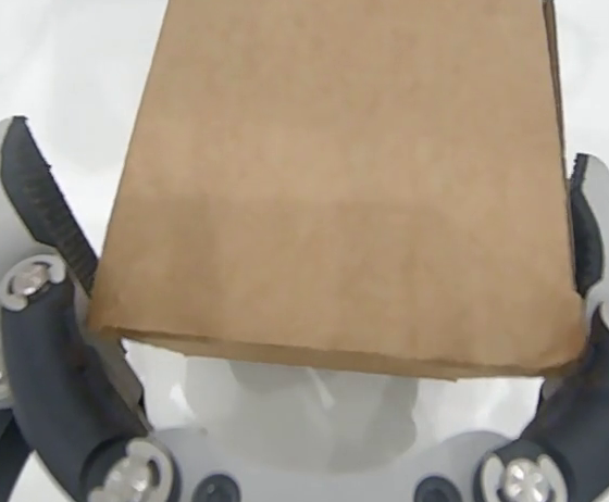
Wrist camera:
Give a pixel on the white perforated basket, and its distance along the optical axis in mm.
white perforated basket not visible
How far off is the carton near 344,173 from whoever took this picture? [mm] Digits only.
95
How far away does the point at 587,114 sit from the point where this was shot? [mm] Digits only.
186
The point at 200,138 is how far from the camera? [mm] Digits only.
96
